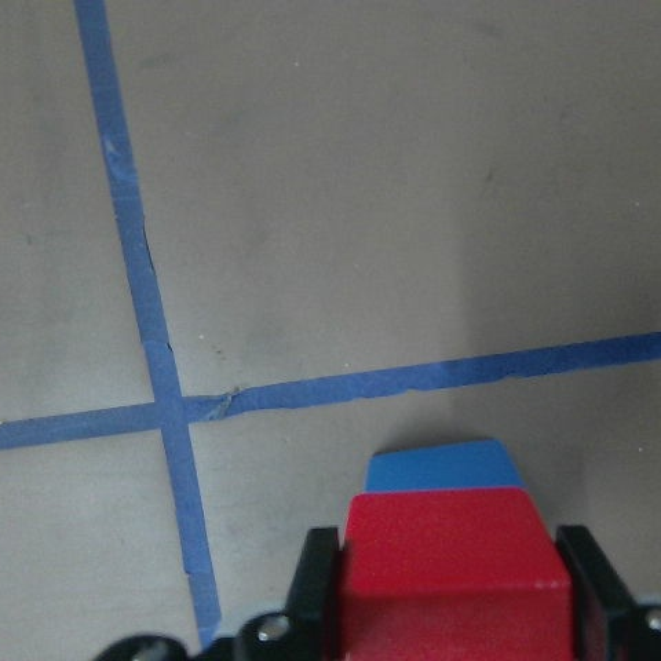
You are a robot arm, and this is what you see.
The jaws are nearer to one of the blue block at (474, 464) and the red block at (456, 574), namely the red block.
